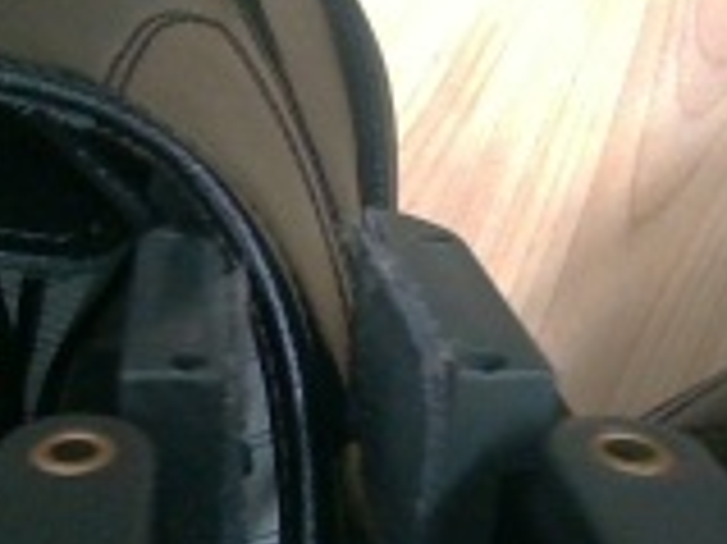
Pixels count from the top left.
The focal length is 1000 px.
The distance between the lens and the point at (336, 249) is 4.6 in.
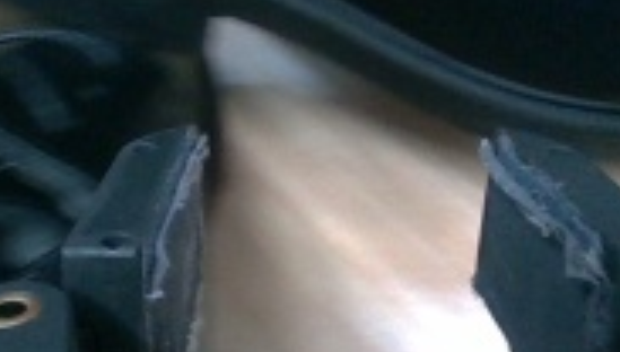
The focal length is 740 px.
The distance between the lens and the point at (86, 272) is 2.9 in.
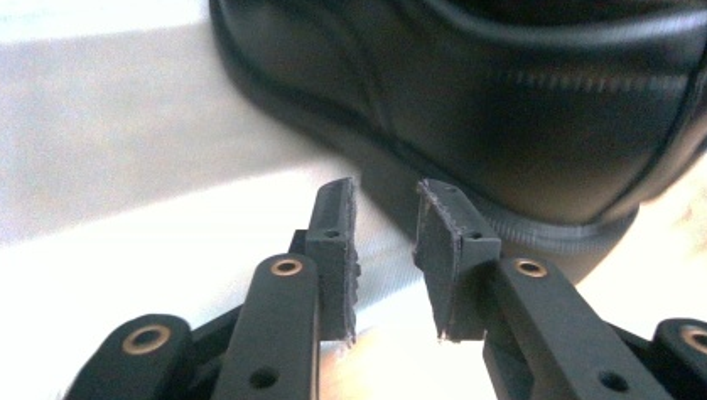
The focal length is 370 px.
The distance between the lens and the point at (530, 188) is 4.0 in.
